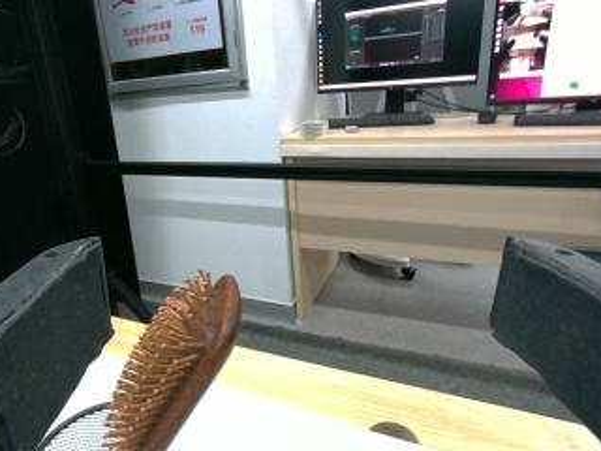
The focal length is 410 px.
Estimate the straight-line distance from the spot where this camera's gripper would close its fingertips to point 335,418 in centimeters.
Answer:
37.1

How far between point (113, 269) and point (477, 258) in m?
1.30

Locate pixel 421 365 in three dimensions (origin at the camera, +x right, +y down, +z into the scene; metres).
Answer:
(0.400, 0.467, 1.395)

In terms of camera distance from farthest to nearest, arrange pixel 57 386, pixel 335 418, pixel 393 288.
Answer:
pixel 393 288
pixel 335 418
pixel 57 386

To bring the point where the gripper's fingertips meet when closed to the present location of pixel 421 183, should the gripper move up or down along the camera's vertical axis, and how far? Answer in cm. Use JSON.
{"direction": "up", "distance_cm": 11.0}

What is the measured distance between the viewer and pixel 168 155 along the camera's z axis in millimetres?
1548

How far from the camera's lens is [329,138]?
4.464 ft

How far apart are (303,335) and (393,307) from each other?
0.41m

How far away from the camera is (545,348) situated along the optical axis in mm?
83

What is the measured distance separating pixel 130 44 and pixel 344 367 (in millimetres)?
1376

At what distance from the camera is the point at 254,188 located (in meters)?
1.50

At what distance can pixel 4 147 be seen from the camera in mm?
1288

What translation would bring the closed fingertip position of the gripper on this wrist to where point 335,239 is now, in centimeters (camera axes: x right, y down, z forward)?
(12.5, 4.3, 139.6)

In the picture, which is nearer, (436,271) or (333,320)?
(333,320)

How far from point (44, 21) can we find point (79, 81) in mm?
200

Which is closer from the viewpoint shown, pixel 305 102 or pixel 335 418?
pixel 335 418

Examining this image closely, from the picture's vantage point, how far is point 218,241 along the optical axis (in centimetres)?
162.1

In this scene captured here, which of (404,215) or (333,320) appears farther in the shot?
(333,320)

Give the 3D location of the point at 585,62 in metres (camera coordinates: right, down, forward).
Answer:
(0.860, -0.494, 1.316)

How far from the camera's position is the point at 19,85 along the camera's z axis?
128.1 centimetres

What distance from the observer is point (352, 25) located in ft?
5.14

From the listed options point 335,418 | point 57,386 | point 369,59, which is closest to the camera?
point 57,386

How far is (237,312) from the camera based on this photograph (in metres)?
0.22

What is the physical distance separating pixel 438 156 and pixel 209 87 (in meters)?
0.79

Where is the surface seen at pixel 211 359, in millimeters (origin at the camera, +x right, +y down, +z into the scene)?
(-45, 67, 200)

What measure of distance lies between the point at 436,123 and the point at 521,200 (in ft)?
1.35

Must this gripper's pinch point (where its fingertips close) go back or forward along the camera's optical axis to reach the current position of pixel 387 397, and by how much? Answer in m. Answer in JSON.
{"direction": "forward", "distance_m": 0.342}
